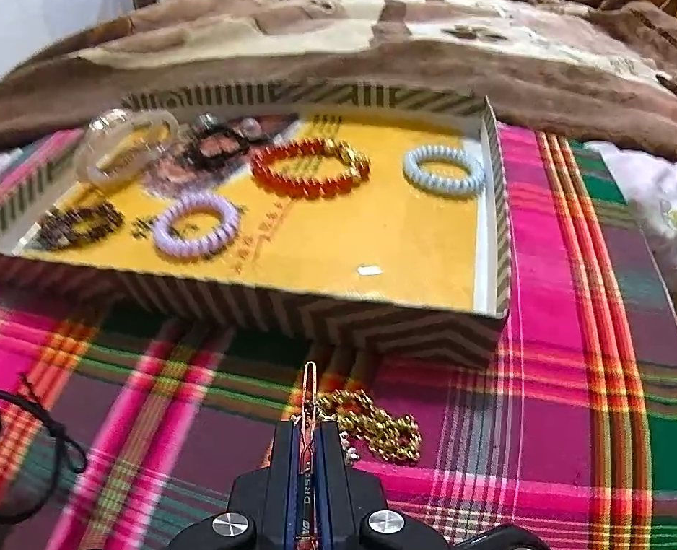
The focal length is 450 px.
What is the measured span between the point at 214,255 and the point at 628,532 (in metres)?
0.242

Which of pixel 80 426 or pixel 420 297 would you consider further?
pixel 420 297

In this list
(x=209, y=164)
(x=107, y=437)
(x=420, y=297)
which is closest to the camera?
(x=107, y=437)

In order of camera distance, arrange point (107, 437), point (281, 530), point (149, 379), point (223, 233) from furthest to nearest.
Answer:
1. point (223, 233)
2. point (149, 379)
3. point (107, 437)
4. point (281, 530)

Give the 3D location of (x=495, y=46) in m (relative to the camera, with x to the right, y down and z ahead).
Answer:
(0.302, -0.438, 0.727)

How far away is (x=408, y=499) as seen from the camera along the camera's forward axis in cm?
14.4

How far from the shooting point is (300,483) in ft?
0.309

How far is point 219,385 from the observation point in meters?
0.182

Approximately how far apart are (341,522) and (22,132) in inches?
25.98

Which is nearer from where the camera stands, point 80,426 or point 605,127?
point 80,426

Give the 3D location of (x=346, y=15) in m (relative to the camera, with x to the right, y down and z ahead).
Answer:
(0.027, -0.561, 0.841)

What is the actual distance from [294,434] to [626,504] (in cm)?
13.8

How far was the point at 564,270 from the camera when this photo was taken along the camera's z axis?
0.226m

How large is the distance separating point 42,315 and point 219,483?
0.510 feet

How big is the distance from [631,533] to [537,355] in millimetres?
92

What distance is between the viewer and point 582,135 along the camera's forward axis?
18.66 inches

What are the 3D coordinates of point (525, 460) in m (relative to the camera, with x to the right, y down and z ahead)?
(0.075, 0.070, 0.151)

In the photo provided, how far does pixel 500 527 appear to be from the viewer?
127mm

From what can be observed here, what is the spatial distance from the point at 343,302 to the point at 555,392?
10.1 cm

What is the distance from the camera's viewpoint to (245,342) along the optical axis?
0.652 feet

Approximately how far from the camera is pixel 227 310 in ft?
0.635

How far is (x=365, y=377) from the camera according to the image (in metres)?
0.183

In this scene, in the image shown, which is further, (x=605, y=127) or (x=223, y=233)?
(x=605, y=127)
